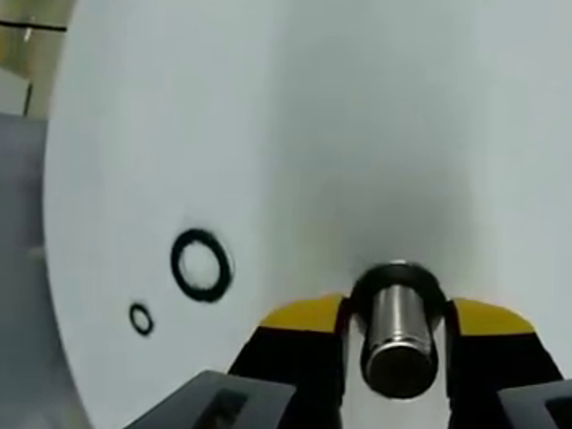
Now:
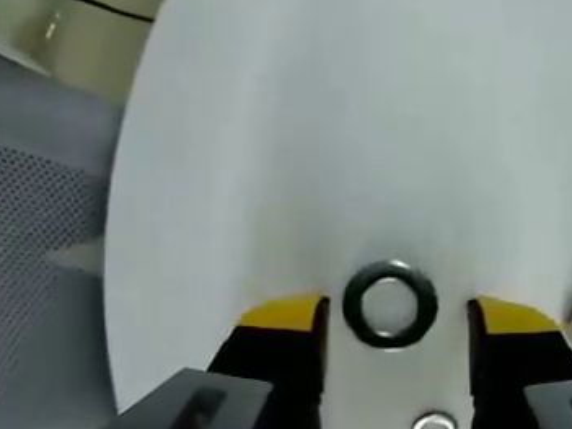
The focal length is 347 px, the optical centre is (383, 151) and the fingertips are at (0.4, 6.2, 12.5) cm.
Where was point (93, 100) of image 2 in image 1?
[31, 125]
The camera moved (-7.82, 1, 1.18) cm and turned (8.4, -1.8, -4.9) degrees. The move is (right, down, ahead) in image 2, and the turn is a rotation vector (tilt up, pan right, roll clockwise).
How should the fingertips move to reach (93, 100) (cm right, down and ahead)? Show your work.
Match in image 1: (31, 125)
Lens distortion: too large to triangulate
Depth by eye ≈ 13.7 cm
Right of the camera ≈ -15.7 cm
Down from the camera ≈ -2.8 cm
Offset = (right, down, depth) − fingertips = (-15.7, -2.8, 13.7) − (0.4, 6.2, 12.5) = (-16.1, -9.0, 1.2) cm
Would the fingertips close on that exact spot? no
